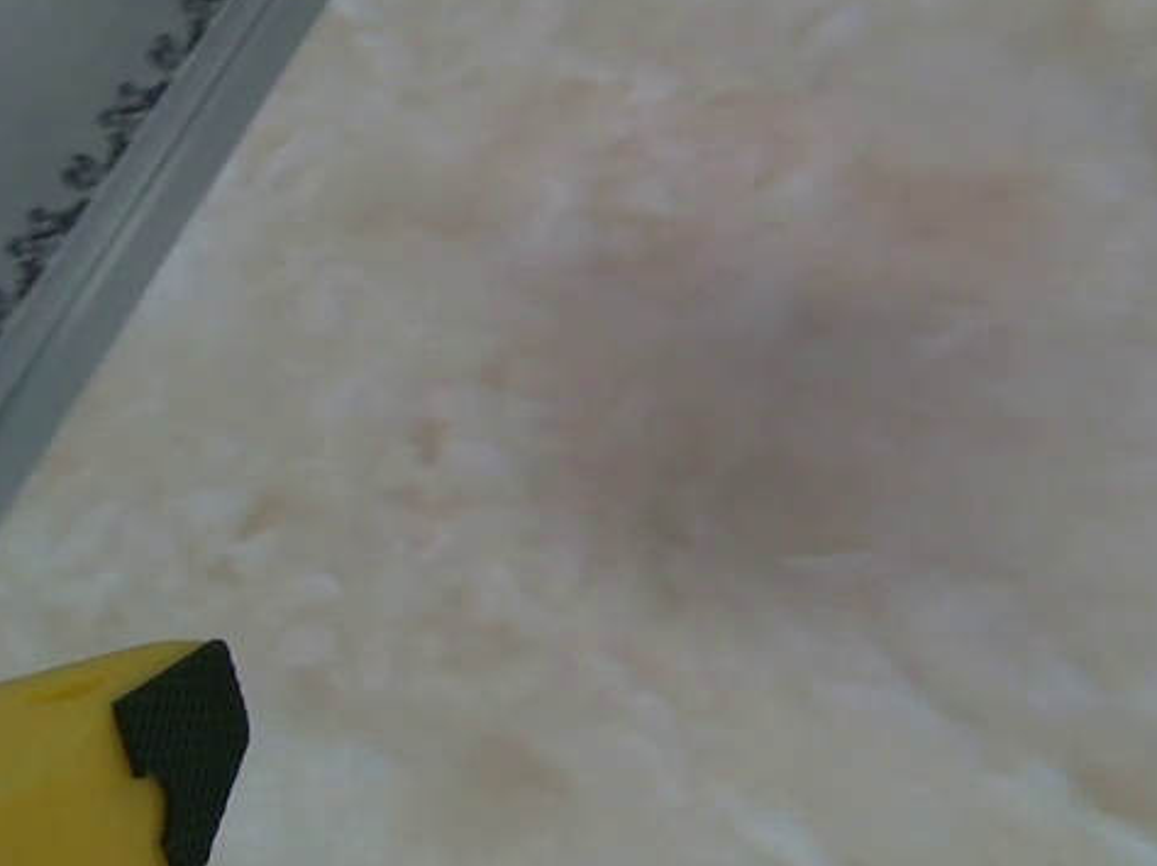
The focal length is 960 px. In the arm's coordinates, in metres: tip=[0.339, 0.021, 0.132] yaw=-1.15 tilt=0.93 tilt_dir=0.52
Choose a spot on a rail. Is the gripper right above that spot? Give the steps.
Rail: at (157, 169)
Where the gripper would land: (781, 769)
Error right in the picture ≈ -0.199 m
Error up in the picture ≈ 0.180 m
Picture right, in the arm's axes = (cos(yaw), sin(yaw)) = (cos(-1.15), sin(-1.15)) = (0.408, -0.913)
Picture up, in the arm's axes = (-sin(yaw), cos(yaw)) = (0.913, 0.408)
Move = error right × picture right + error up × picture up = -0.199 × (0.408, -0.913) + 0.180 × (0.913, 0.408) = (0.083, 0.255) m
Goal = tip + move = (0.339, 0.021) + (0.083, 0.255) = (0.422, 0.276) m
Length of the move = √(0.083² + 0.255²) = 0.268 m
Lined up (within 0.02 m)? 0.268 ≥ 0.02, so no
